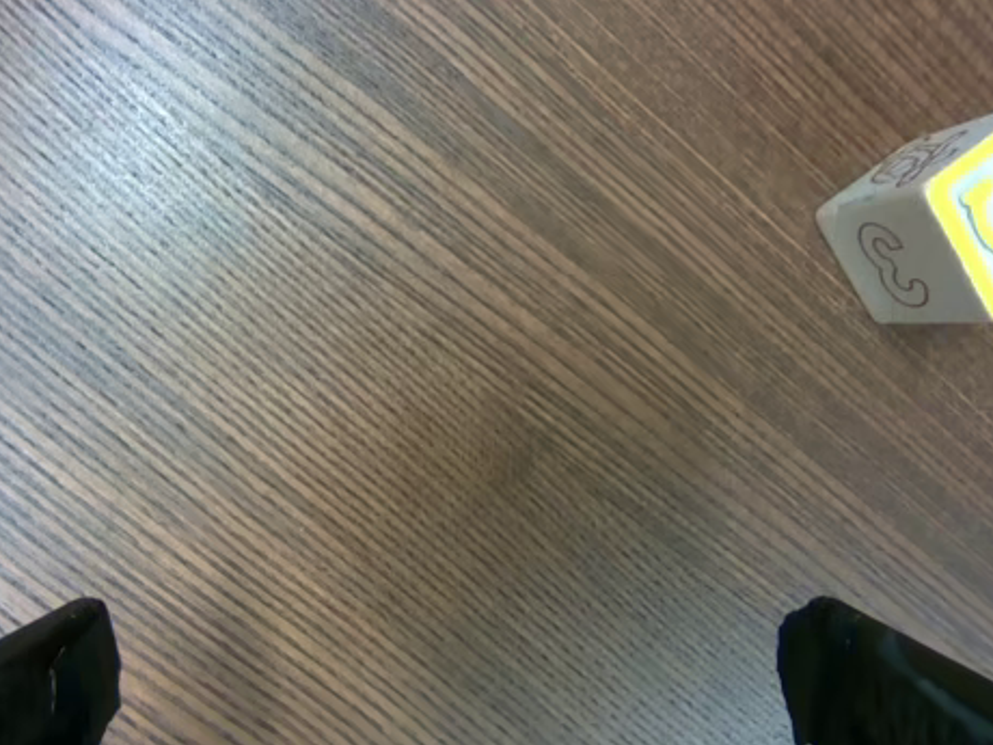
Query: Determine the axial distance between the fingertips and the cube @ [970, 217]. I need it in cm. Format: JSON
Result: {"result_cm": 5.5}
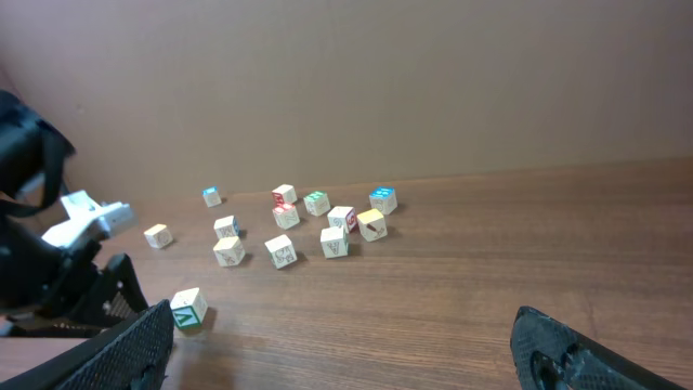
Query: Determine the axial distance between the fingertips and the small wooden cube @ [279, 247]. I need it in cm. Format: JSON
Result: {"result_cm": 31.7}
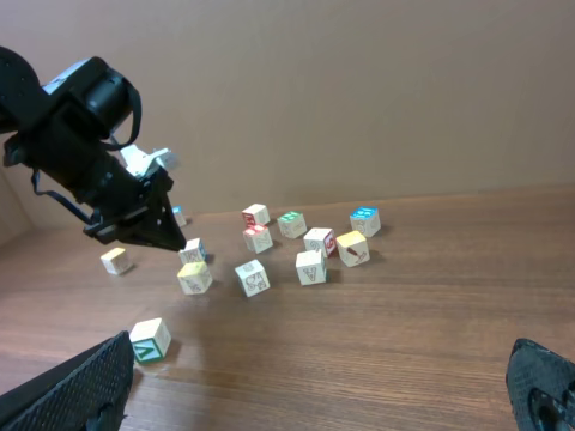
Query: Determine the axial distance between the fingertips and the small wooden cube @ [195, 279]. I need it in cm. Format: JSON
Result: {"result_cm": 33.8}
